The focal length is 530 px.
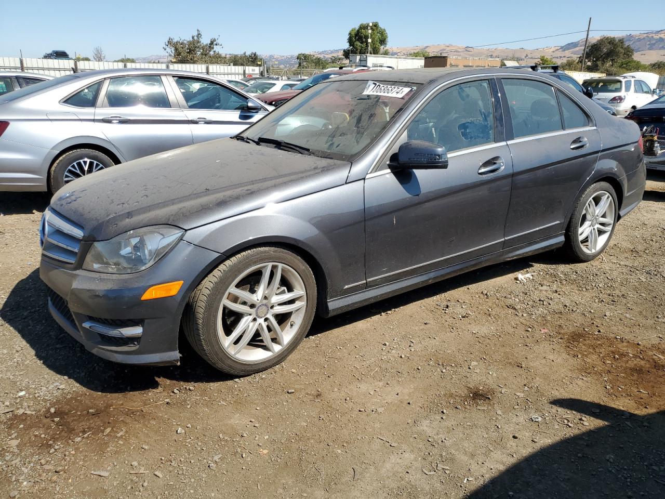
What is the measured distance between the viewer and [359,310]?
4.02 meters

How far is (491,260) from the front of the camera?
4.07 metres

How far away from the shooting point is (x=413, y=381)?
312 cm

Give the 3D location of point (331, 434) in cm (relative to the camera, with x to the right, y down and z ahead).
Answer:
(0, 94, 267)

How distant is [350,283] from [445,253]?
81cm

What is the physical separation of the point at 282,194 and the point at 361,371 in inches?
46.3

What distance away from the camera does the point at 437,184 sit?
3.54m

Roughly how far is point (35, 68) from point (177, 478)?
27709 mm

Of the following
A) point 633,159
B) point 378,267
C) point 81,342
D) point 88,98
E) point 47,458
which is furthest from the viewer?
point 88,98

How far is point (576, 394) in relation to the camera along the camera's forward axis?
9.82ft

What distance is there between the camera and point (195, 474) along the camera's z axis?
2.39 m

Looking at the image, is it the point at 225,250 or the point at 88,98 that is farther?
the point at 88,98

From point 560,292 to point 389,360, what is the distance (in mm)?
1862

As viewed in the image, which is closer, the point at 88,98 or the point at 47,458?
the point at 47,458

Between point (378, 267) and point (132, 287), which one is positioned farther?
point (378, 267)

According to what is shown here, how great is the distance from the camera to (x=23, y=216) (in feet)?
20.0

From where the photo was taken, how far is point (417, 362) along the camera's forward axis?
131 inches

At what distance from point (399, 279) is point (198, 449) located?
5.55ft

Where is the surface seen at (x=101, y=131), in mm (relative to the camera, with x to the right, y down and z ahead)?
(-2697, -1374, 6133)

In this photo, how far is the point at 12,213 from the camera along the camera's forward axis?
20.4 feet

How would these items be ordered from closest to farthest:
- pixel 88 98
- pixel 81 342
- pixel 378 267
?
1. pixel 81 342
2. pixel 378 267
3. pixel 88 98

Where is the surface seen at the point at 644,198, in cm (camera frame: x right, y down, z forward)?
(447, -73, 752)

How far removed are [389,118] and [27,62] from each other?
26618 millimetres
